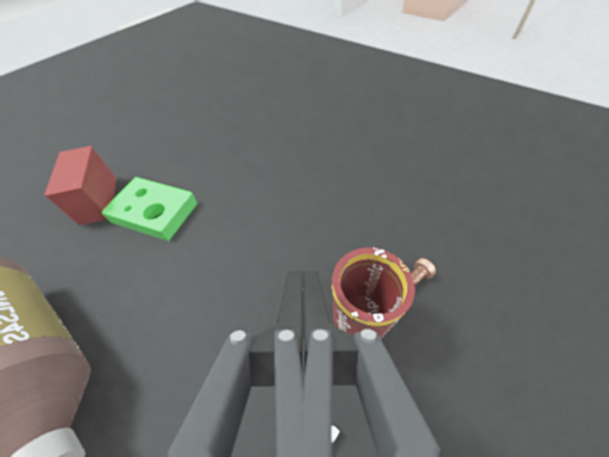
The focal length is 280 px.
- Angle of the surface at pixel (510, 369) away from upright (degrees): 90°
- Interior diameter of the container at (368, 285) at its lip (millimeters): 36 mm
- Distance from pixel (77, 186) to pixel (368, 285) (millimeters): 248 mm
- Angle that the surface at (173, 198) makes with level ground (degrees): 0°
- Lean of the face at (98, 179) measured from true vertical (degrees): 0°
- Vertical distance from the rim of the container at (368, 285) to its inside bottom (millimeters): 55 mm
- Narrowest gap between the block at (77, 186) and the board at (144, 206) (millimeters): 4 mm
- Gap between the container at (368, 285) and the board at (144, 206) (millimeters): 156 mm
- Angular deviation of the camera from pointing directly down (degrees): 36°
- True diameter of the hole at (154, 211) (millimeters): 20 mm
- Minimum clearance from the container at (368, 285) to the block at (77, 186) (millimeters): 224 mm
